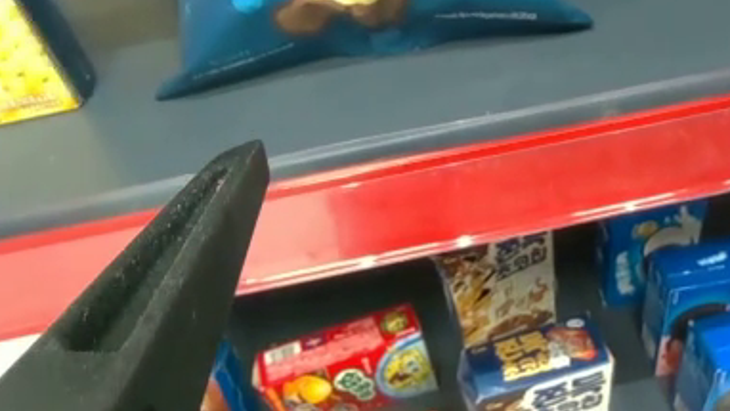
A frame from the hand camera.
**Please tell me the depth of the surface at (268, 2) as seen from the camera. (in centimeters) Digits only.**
26.9

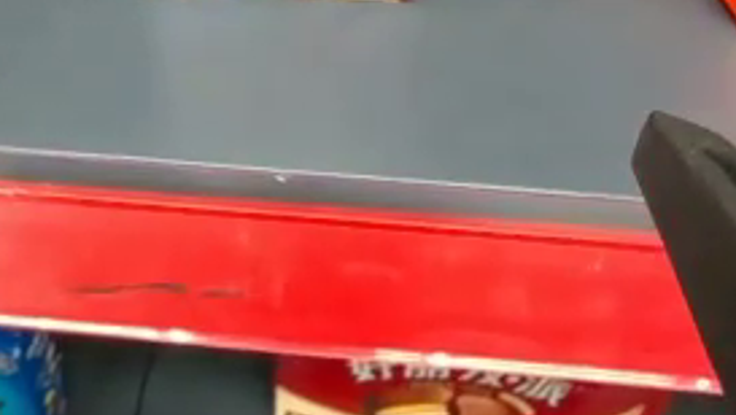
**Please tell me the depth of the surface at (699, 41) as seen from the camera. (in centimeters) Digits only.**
29.2

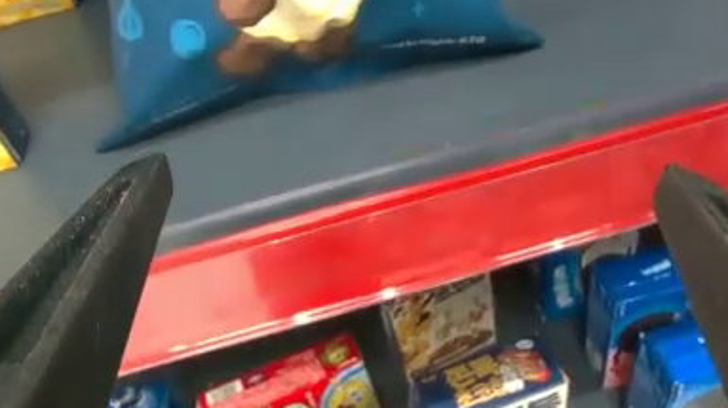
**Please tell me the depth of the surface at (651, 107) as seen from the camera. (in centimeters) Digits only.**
25.3

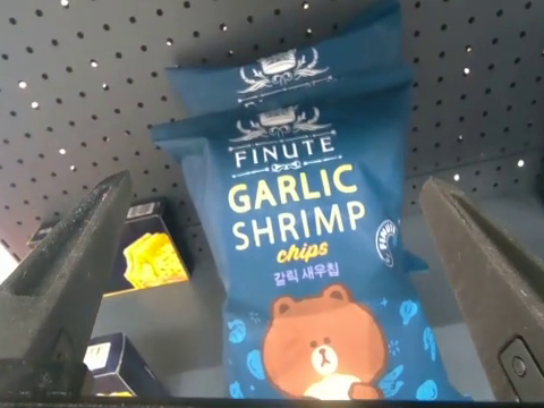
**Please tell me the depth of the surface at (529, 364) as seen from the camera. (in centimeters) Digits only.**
7.0

